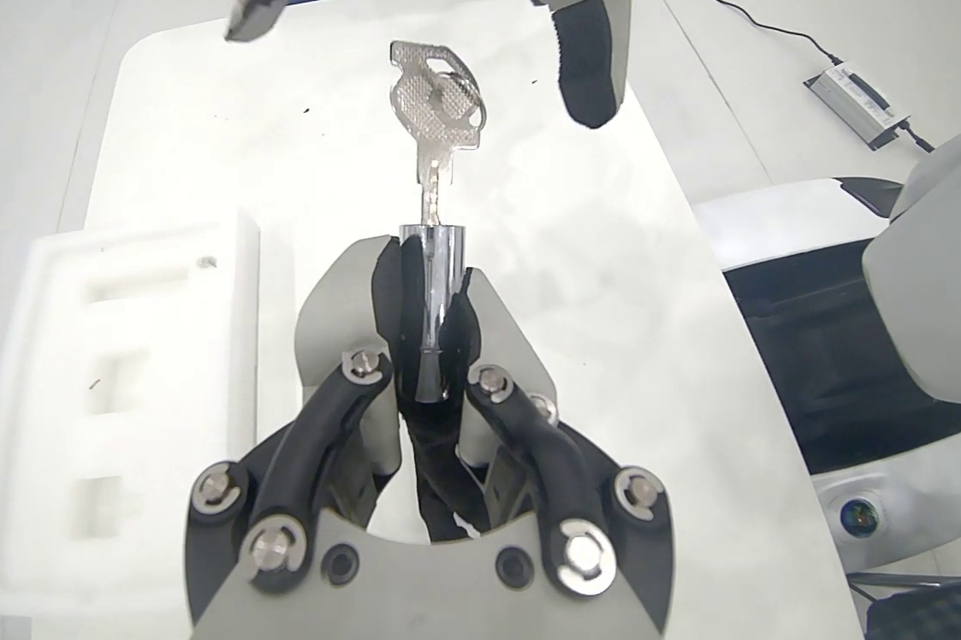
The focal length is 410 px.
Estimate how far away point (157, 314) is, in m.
0.33
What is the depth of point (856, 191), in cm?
67.0
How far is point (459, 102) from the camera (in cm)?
11.7
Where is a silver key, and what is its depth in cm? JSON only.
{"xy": [436, 102], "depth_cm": 11.7}
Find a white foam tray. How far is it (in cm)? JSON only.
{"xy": [124, 388], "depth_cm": 31.1}
